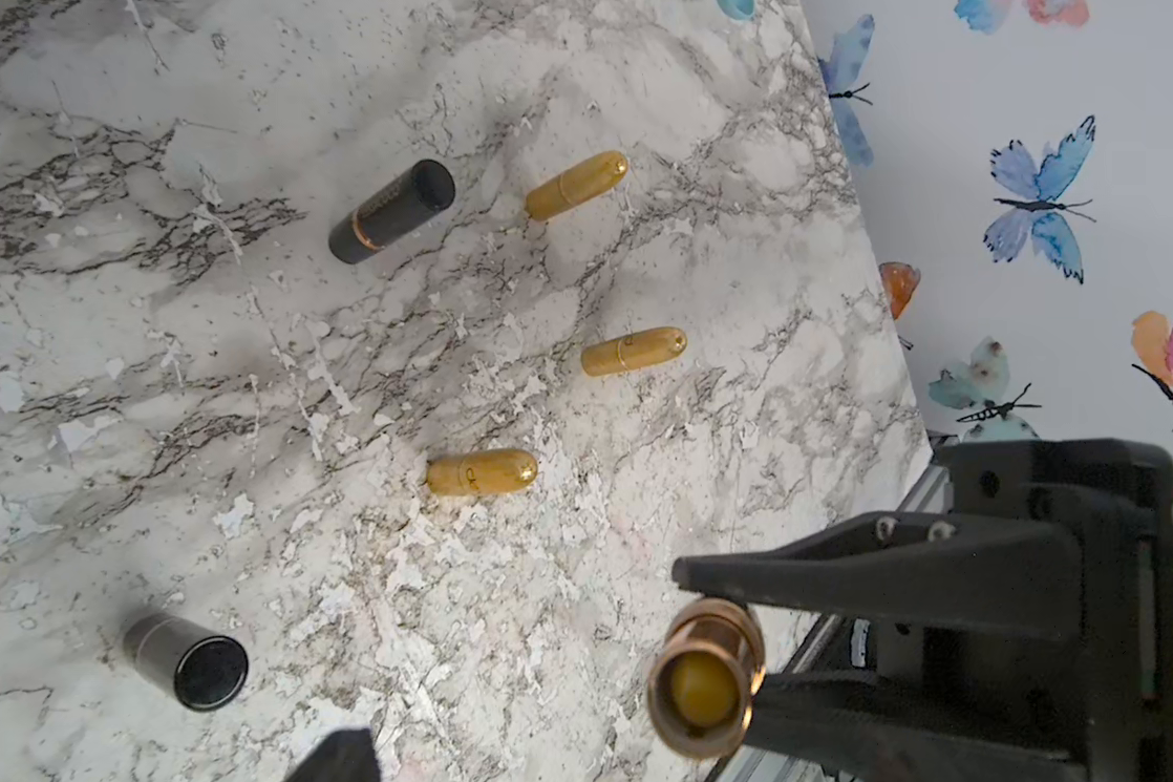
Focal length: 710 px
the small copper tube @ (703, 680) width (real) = 19 millimetres
